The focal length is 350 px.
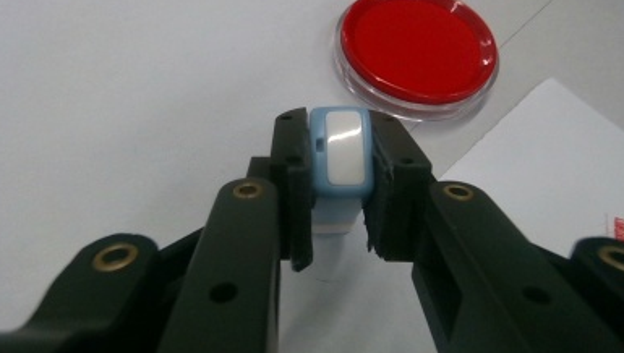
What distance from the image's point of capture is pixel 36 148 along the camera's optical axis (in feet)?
0.47

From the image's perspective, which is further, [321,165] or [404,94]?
[404,94]

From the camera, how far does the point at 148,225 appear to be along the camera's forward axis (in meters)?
0.13

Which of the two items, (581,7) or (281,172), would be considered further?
(581,7)

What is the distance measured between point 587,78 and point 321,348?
191mm

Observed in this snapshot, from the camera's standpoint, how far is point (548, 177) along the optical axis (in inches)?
6.12

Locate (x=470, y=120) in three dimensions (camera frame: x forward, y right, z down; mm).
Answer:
(166, 75, -27)

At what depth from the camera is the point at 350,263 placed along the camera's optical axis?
0.13m

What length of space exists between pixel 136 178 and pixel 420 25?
0.492ft

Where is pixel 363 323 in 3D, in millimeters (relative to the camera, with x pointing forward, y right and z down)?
(124, 18, 52)

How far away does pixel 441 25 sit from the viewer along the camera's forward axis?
17.6 cm

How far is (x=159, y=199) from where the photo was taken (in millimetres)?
138

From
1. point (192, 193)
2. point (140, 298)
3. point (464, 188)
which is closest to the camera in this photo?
point (140, 298)

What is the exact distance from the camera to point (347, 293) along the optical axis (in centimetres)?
12.8

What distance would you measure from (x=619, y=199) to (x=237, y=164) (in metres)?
0.17

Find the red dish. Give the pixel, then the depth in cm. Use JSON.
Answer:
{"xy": [418, 47], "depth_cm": 16.7}

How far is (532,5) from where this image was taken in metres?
0.21

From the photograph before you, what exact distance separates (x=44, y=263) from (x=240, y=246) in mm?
105
